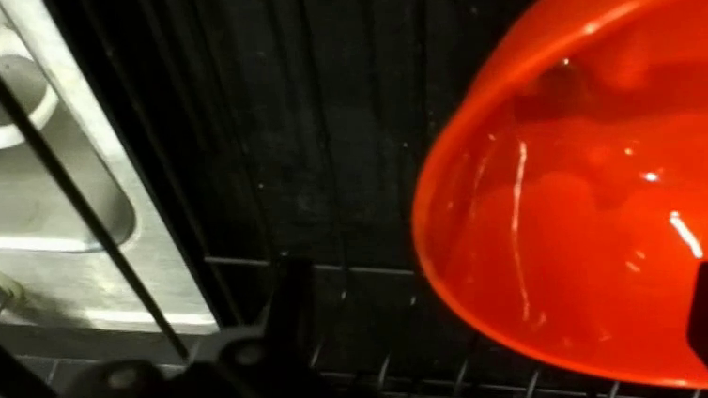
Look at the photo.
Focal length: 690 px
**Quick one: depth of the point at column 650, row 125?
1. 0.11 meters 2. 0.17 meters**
2. 0.17 meters

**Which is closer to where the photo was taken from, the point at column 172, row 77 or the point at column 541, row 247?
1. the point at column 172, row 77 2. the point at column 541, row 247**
2. the point at column 541, row 247

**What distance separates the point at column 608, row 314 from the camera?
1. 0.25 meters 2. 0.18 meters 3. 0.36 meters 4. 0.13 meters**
2. 0.18 meters

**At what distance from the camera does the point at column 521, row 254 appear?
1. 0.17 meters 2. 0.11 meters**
1. 0.17 meters

